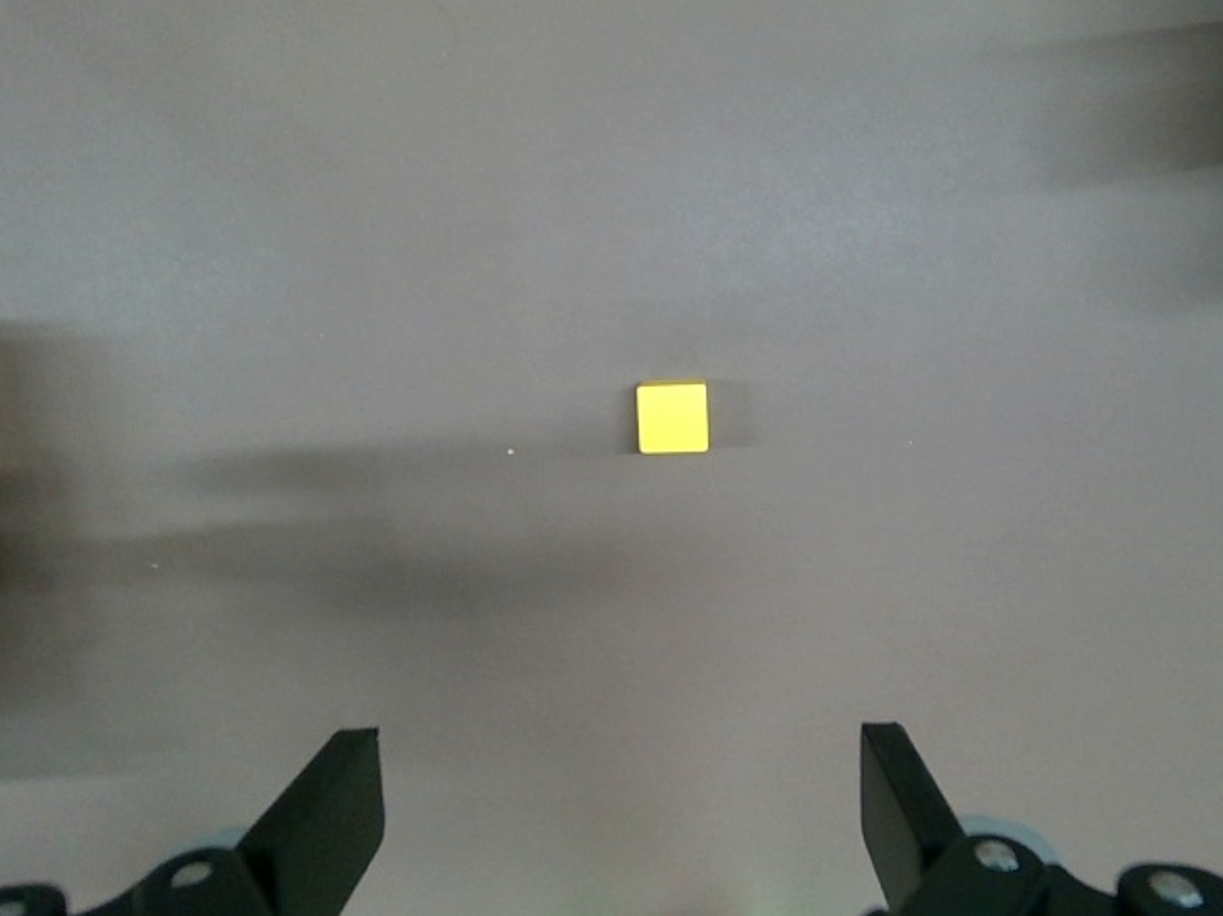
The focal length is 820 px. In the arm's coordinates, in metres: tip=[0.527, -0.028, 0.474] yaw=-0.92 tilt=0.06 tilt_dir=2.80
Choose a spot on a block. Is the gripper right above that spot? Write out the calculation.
Block: at (675, 414)
Spot straight below the gripper: (684, 439)
Error right in the picture: about -0.007 m
Error up in the picture: about 0.018 m
Picture right, in the arm's axes = (cos(yaw), sin(yaw)) = (cos(-0.92), sin(-0.92)) = (0.606, -0.796)
Picture up, in the arm's axes = (-sin(yaw), cos(yaw)) = (0.796, 0.606)
Move = error right * picture right + error up * picture up = -0.007 * (0.606, -0.796) + 0.018 * (0.796, 0.606) = (0.010, 0.016) m
Target = tip + move = (0.527, -0.028) + (0.010, 0.016) = (0.537, -0.012) m
Length of the move = sqrt(0.010^2 + 0.016^2) = 0.019 m
Lined up (within 0.02 m)? 0.019 < 0.02, so yes
